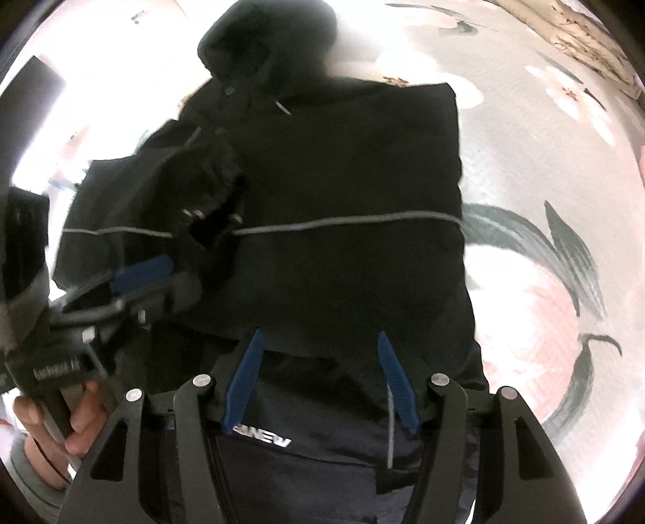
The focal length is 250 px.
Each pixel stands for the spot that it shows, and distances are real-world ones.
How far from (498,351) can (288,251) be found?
0.18 meters

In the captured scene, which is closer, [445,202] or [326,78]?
[445,202]

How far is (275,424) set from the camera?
18.2 centimetres

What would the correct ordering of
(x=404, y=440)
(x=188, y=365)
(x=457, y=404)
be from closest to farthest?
(x=457, y=404)
(x=404, y=440)
(x=188, y=365)

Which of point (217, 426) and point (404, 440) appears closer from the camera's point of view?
point (217, 426)

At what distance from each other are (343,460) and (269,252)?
0.595 ft

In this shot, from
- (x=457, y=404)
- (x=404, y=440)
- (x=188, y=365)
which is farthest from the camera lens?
(x=188, y=365)

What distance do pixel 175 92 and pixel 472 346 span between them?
650 millimetres

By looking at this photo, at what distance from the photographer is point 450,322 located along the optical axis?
0.517 ft

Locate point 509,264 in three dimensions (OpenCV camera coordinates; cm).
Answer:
(15.3, -0.5, 16.3)

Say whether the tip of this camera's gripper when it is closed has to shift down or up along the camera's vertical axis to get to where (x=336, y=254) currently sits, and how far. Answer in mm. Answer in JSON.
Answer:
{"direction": "up", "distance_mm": 47}

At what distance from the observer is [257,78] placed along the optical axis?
24.8cm

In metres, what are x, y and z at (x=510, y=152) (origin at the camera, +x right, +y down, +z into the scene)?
(0.186, -0.116, 0.174)

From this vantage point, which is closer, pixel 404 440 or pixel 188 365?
pixel 404 440

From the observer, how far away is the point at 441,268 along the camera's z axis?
16.0cm

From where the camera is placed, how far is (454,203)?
16.7 cm

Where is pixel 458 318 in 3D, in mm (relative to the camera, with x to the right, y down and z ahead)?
(97, 34, 158)

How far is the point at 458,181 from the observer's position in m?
0.17

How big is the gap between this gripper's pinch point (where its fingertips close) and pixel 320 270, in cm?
5.9

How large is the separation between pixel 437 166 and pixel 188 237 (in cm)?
20.7

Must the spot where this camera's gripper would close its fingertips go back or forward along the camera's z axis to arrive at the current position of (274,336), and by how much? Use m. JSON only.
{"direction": "forward", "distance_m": 0.051}

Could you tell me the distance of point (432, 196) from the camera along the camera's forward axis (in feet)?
0.55

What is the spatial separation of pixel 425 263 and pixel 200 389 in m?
0.15

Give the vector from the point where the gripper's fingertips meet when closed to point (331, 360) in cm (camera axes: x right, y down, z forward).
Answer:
(0.6, 3.2, 5.2)

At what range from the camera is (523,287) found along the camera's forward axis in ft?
0.51

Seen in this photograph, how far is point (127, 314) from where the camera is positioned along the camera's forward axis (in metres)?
0.11

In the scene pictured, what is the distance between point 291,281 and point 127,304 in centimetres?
11.3
